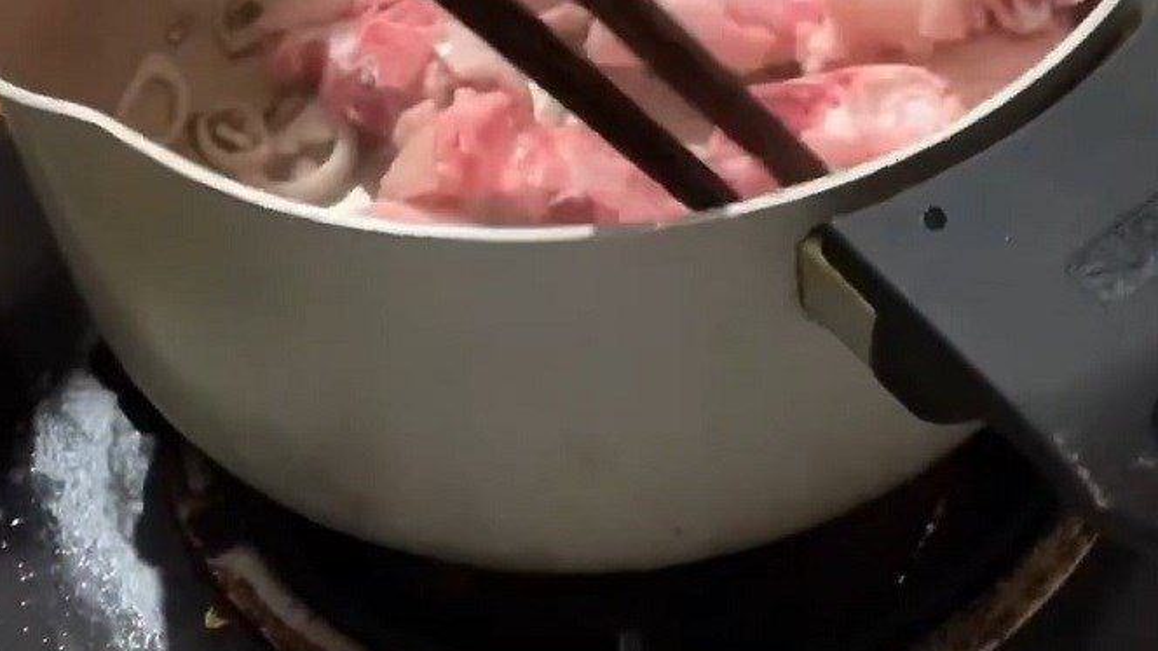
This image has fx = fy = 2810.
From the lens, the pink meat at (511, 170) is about 19.3in away.
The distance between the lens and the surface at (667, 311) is 14.9in.
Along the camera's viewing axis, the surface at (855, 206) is 14.7in out.
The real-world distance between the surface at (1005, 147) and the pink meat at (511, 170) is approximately 5.2in.
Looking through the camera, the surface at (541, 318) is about 14.9in away.
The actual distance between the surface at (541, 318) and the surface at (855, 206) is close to 1.8in.
